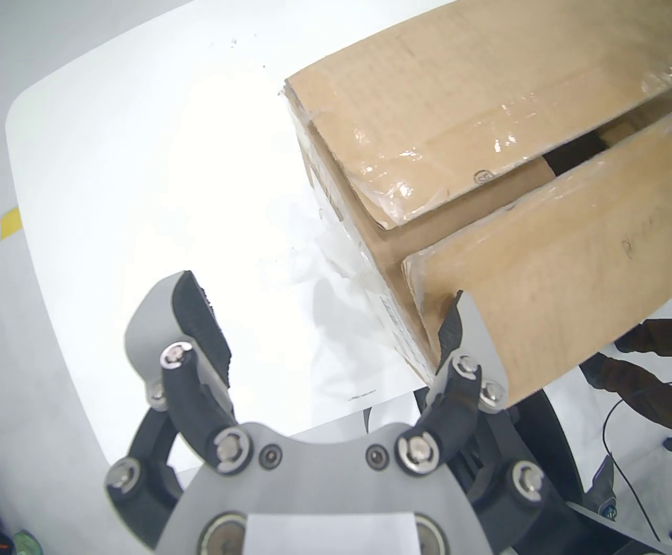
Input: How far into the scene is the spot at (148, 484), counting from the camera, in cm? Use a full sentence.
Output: The range from the camera to the spot at (148, 484) is 6.3 centimeters.
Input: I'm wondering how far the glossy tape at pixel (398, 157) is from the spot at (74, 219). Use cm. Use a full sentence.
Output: distance from the spot at (74, 219) to the glossy tape at pixel (398, 157) is roughly 42.0 centimeters
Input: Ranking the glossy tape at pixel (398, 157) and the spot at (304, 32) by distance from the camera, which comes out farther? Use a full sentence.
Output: Comparing how far the glossy tape at pixel (398, 157) and the spot at (304, 32) are from the camera, the farther is the spot at (304, 32).
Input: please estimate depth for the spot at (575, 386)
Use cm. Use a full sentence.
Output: From the viewpoint of this photo, the spot at (575, 386) is 58.5 centimeters away.
